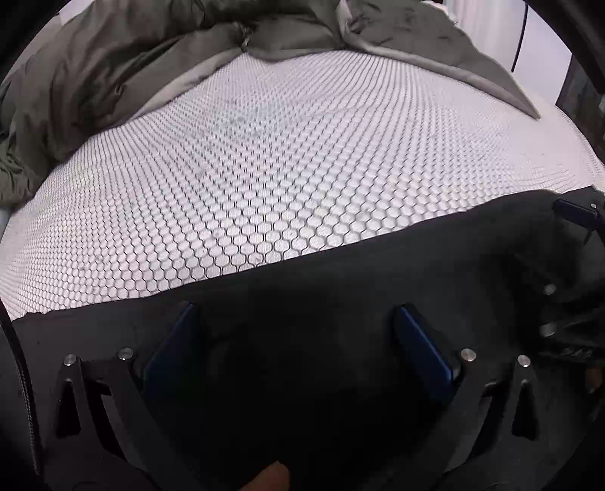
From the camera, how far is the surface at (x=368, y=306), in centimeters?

Roughly 10.1cm from the viewpoint.

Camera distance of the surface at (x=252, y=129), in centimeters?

Approximately 19.1cm.

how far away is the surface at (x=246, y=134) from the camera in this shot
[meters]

I'd estimate 0.187m.

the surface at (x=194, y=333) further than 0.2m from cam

No.

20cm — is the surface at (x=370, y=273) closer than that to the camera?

Yes.

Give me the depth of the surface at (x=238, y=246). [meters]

The surface at (x=238, y=246) sits about 0.126m away.

